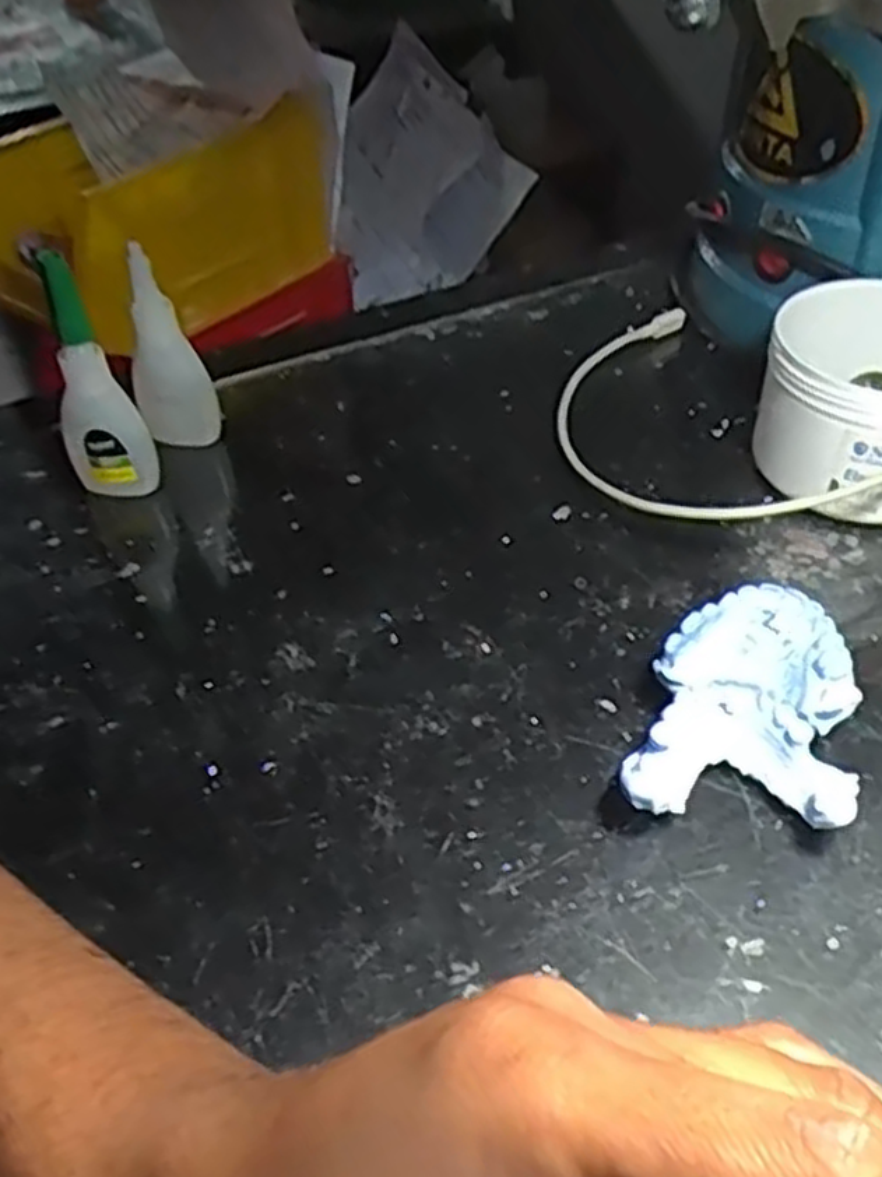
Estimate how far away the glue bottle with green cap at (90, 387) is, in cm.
40.2
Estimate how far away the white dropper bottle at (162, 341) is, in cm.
43.5
